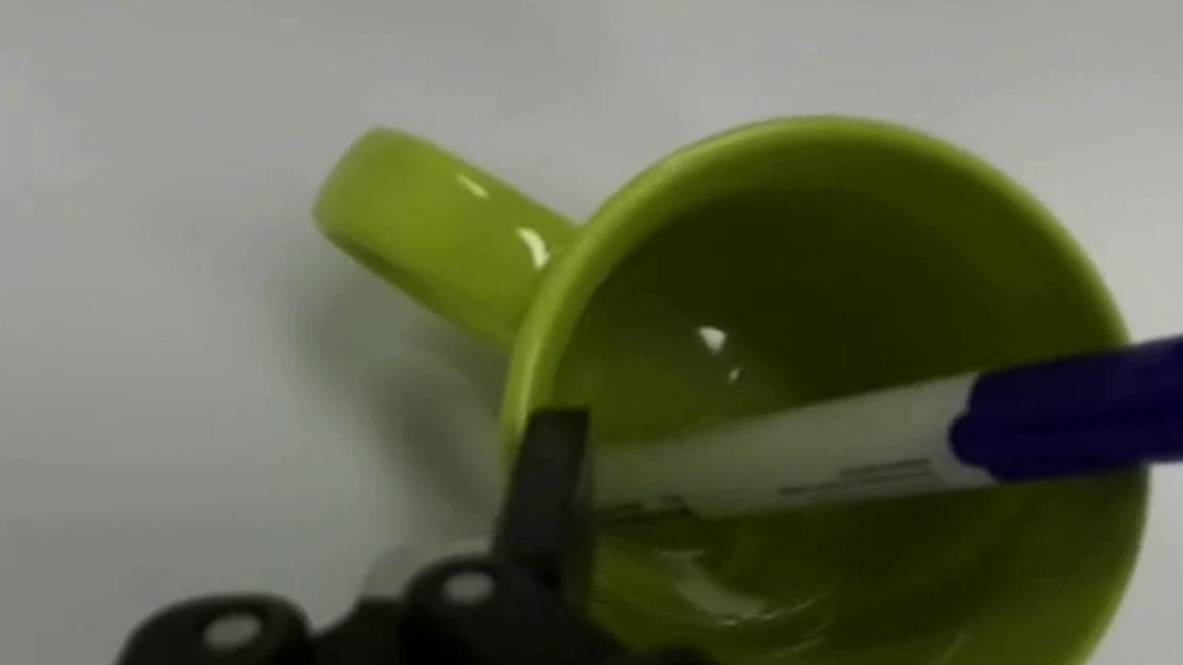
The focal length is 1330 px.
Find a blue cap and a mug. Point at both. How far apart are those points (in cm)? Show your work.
Blue cap: pixel (1173, 401), depth ≈ 15.1 cm
Mug: pixel (817, 260), depth ≈ 22.4 cm
Gap across the image ≈ 3.9 cm
Depth gap = 22.4 − 15.1 = 7.3 cm
Straight-line distance = √(gap across the image² + depth gap²) = √(3.9² + 7.3²) = 8.3 cm
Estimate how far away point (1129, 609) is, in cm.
27.6
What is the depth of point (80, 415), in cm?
24.8
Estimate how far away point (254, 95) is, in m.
0.257
